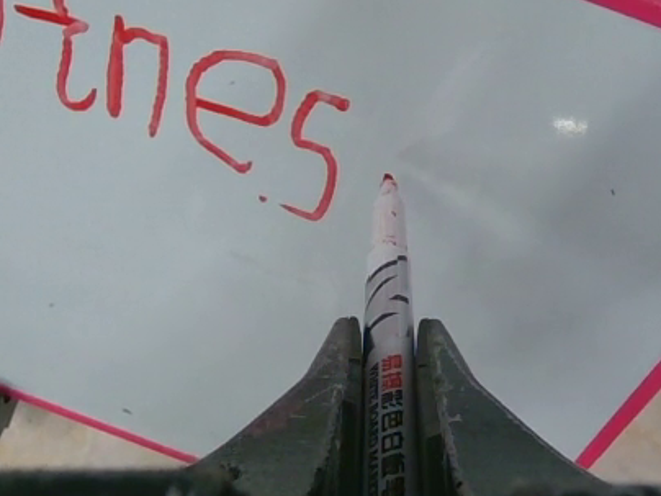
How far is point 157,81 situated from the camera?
20.5 centimetres

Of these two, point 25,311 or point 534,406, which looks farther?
point 25,311

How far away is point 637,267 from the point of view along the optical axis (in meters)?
0.194

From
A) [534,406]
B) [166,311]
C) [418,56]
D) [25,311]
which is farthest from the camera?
[25,311]

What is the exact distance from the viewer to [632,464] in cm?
35.6

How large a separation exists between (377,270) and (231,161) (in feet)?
0.266

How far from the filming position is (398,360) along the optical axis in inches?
4.63

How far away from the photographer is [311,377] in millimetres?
109

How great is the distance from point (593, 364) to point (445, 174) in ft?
0.280

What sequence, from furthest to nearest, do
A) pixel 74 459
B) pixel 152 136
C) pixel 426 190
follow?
1. pixel 74 459
2. pixel 152 136
3. pixel 426 190

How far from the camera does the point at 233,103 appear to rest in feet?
0.661

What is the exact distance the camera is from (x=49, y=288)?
0.965ft

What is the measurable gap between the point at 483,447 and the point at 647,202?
0.122m

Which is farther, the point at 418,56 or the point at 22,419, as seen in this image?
the point at 22,419

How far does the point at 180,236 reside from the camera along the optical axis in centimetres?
24.7

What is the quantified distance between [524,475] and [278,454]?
27mm

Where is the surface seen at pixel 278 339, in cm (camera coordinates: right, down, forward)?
(-1.8, 3.4, 26.8)

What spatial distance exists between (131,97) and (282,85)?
4.9cm

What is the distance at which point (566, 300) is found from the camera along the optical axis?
0.688 ft

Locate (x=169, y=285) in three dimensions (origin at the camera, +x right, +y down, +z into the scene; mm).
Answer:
(-58, 14, 268)

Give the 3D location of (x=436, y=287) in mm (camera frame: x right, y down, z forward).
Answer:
(34, 12, 223)

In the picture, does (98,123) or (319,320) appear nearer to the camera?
(98,123)

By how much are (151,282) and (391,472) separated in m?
0.190
